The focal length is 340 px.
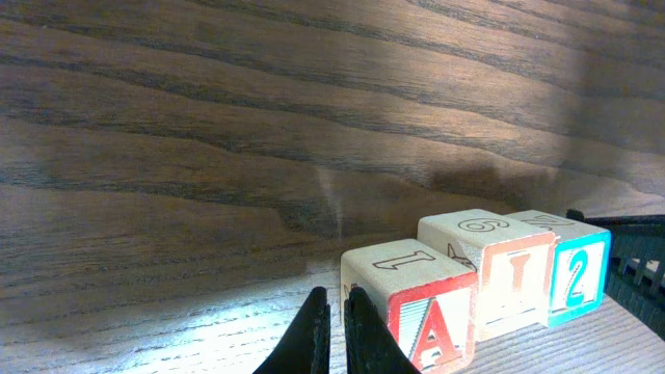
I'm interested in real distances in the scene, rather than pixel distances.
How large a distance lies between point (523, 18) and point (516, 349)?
0.144 meters

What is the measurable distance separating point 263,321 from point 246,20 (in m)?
0.087

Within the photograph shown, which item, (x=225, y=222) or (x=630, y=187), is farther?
(x=630, y=187)

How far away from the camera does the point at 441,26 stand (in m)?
0.110

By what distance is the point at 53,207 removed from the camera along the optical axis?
7.8 cm

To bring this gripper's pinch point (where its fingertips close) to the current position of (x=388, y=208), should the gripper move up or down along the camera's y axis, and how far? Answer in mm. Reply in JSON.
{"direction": "up", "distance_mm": 27}

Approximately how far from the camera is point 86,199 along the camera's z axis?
0.080m

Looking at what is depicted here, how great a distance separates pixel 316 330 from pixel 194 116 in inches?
2.37

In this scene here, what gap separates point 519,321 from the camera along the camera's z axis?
104 mm

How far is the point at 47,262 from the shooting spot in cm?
8.0

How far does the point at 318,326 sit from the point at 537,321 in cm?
7.7

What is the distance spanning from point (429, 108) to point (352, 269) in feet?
0.194

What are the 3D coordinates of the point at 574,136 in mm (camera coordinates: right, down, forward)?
(104, -22, 145)

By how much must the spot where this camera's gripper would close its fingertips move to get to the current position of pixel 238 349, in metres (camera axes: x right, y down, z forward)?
(-0.029, 0.016, 0.007)

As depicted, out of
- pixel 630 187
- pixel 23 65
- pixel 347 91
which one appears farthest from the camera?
pixel 630 187

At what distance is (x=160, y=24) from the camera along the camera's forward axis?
0.080m

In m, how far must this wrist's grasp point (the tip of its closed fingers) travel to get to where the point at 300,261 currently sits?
0.018

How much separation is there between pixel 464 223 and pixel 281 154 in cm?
6.4

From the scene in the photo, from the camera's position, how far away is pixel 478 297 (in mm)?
94

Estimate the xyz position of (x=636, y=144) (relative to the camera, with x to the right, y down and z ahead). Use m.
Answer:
(0.149, -0.021, 0.165)

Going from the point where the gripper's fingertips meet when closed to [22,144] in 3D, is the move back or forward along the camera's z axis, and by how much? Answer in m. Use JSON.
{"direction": "back", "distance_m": 0.021}

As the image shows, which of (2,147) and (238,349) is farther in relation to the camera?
(238,349)

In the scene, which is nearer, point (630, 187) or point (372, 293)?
point (372, 293)

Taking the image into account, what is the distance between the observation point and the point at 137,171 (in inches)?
3.29

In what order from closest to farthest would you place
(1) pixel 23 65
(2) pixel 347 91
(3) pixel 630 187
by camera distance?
(1) pixel 23 65 < (2) pixel 347 91 < (3) pixel 630 187

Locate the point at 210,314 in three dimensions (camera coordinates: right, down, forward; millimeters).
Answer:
(-36, 37, 97)

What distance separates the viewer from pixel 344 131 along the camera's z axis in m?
0.103
